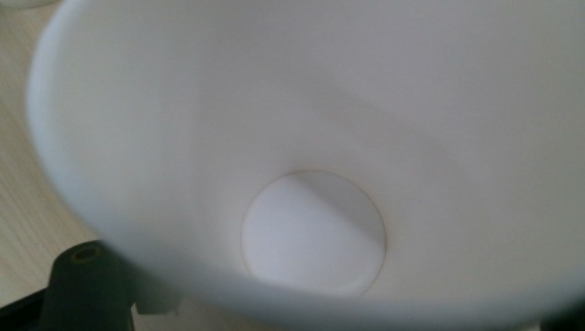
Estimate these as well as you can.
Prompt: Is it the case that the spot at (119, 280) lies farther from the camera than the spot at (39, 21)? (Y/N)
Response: N

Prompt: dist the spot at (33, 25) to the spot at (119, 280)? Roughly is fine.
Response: around 24 cm

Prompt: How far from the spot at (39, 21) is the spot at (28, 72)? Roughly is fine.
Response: around 6 cm

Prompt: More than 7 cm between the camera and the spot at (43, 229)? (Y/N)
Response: Y

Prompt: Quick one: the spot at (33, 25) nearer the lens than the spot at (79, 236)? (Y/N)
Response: N

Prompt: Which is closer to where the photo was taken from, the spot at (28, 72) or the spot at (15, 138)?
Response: the spot at (15, 138)

